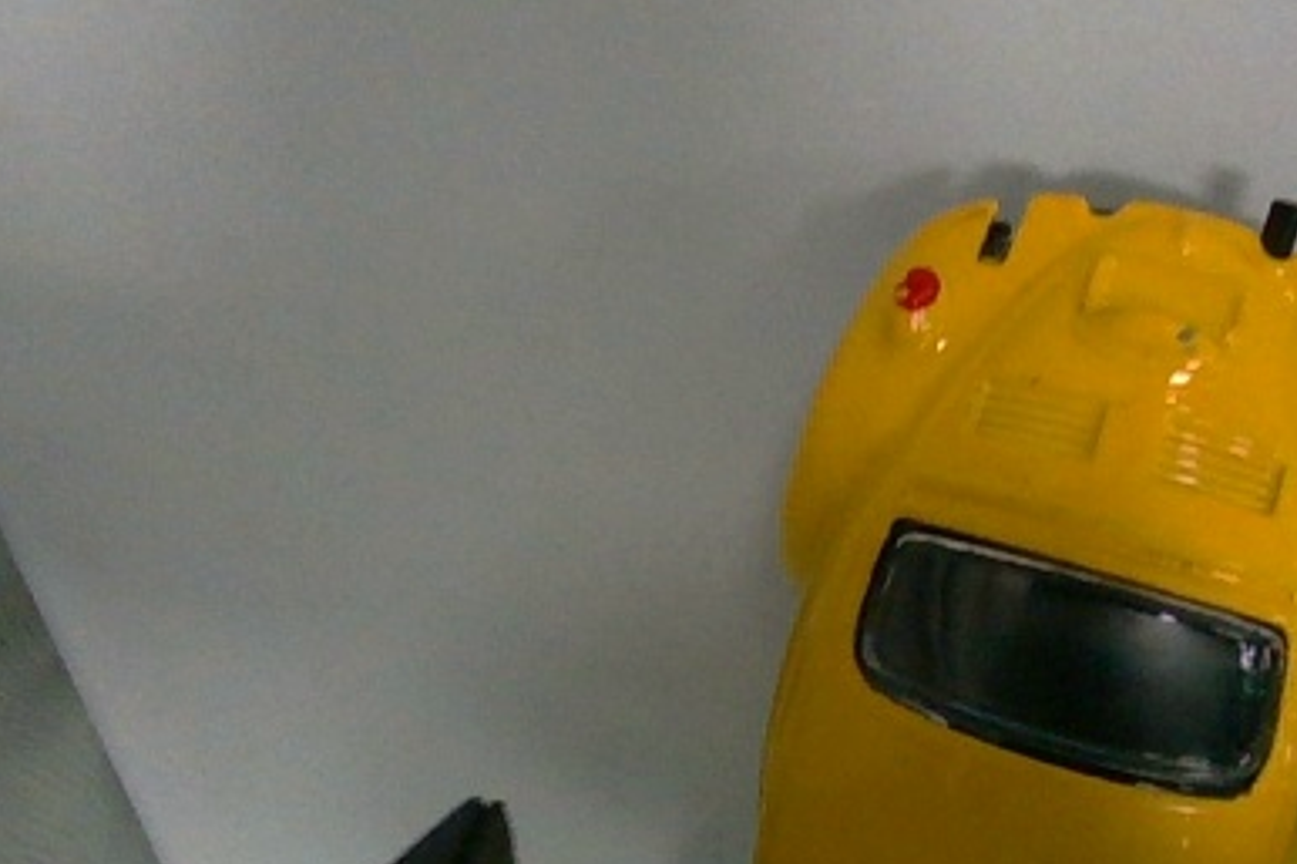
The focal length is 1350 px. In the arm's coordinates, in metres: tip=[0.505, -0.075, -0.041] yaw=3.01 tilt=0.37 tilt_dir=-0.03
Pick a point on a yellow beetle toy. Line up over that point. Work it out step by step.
Yellow beetle toy: pixel (1076, 748)
Spot straight below the gripper: (956, 809)
Error right in the image ≈ 0.010 m
Error up in the image ≈ 0.016 m
Image right, in the arm's axes = (cos(yaw), sin(yaw)) = (cos(3.01), sin(3.01)) = (-0.991, 0.131)
Image up, in the arm's axes = (-sin(yaw), cos(yaw)) = (-0.131, -0.991)
Move = error right × image right + error up × image up = 0.010 × (-0.991, 0.131) + 0.016 × (-0.131, -0.991) = (-0.012, -0.015) m
New position = tip + move = (0.505, -0.075) + (-0.012, -0.015) = (0.493, -0.090) m
Distance to move = √((-0.012)² + (-0.015)²) = 0.019 m
Lined up to begin with (within 0.02 m)? 0.019 < 0.02, so yes
